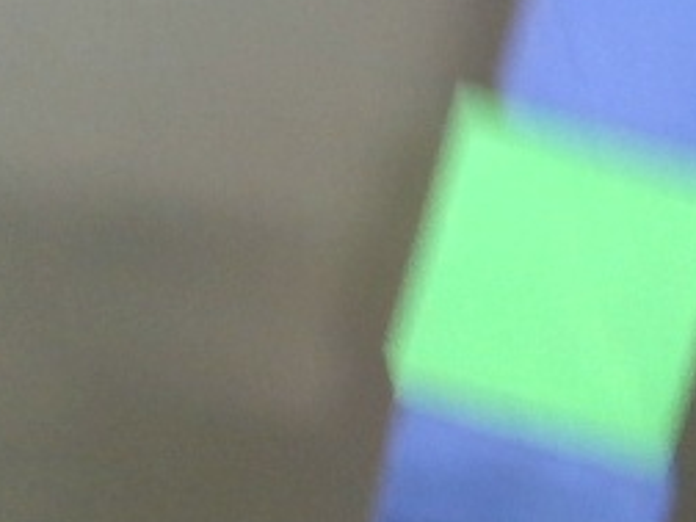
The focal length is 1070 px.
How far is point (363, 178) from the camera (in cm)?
28.2
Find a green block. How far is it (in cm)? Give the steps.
Location: (573, 261)
Edge pixels: (525, 431), (608, 139)
Apparent size = sqrt((608 - 525)^2 + (431 - 139)^2) = 304 px
True size ≈ 6.3 cm
Distance = focal length * true size / apparent size = 1070 * 6.3 / 304 = 22.2 cm
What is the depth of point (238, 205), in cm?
28.5
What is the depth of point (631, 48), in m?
0.213
